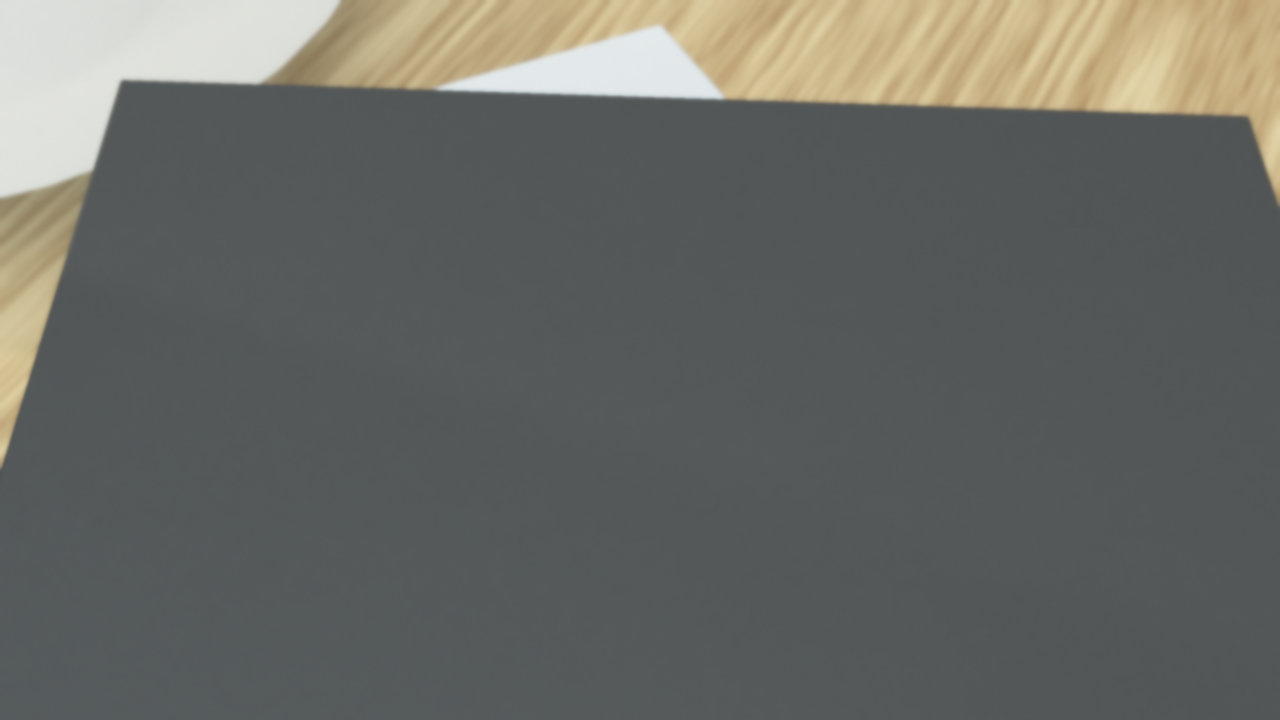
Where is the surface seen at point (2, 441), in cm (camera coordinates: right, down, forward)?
(-11.5, 1.5, 36.9)

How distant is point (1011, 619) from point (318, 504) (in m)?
0.084

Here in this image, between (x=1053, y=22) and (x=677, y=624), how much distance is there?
27.8 cm

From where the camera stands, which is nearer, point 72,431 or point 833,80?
point 72,431

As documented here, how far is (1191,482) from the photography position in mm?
255

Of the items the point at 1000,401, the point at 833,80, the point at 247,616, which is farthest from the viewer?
the point at 833,80

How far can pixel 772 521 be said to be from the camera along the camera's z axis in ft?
0.814

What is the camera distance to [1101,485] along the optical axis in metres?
0.254

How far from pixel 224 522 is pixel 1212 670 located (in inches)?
4.61

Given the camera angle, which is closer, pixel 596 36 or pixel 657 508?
pixel 657 508

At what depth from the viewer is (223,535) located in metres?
0.243

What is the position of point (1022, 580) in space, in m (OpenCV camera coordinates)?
(0.046, 0.026, 0.243)

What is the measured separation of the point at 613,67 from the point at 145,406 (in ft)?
0.463

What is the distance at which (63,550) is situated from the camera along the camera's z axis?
241mm

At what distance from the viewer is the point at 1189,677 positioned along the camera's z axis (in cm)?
23.3

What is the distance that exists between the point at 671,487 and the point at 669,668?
0.028 m

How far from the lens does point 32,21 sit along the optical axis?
1.489 ft

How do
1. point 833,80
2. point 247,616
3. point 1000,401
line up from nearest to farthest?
point 247,616, point 1000,401, point 833,80

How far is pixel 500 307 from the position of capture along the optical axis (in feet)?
0.896

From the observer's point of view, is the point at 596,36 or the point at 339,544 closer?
the point at 339,544

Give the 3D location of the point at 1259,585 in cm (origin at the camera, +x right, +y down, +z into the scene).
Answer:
(7.4, 2.7, 24.4)

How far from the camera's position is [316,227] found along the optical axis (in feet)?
0.930

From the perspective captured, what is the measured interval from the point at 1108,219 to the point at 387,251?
4.02 inches
